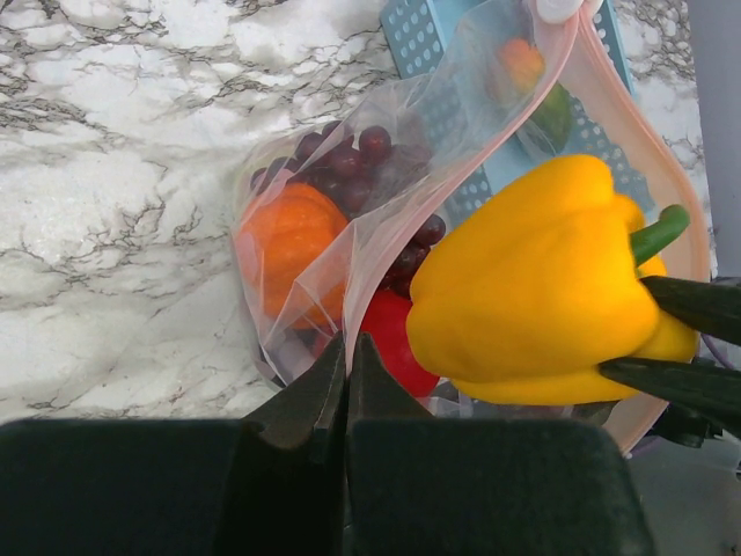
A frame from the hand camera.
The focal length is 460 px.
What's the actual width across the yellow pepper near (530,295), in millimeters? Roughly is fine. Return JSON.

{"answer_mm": 72}

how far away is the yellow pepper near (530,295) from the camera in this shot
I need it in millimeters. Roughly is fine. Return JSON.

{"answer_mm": 120}

